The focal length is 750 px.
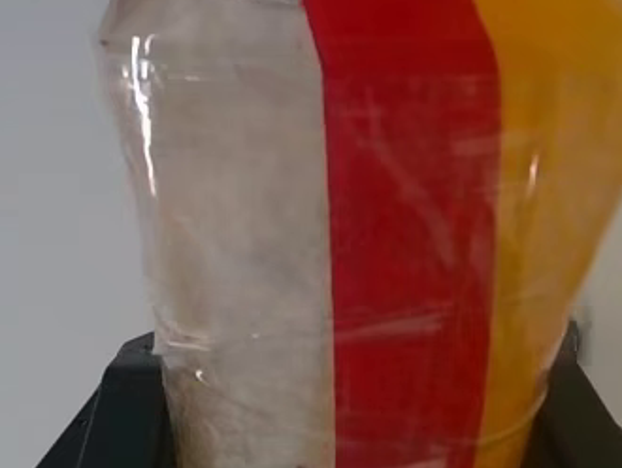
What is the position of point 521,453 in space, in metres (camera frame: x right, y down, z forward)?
(0.019, 0.020, 0.069)

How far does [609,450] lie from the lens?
0.215 feet

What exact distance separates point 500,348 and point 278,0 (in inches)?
1.36

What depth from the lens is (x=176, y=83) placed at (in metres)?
0.062

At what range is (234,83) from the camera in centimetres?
6.2

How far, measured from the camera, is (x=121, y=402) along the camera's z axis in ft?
0.227

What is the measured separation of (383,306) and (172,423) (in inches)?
0.95

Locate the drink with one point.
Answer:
[560,182]

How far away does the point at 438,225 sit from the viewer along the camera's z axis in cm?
6.1

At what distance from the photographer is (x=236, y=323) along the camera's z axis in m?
0.065

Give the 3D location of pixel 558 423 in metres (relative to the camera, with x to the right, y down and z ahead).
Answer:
(0.022, 0.017, 0.067)

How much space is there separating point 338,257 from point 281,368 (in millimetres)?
11

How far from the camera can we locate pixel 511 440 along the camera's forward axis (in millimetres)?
67

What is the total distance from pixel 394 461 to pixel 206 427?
0.058ft

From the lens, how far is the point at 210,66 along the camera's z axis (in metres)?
0.062
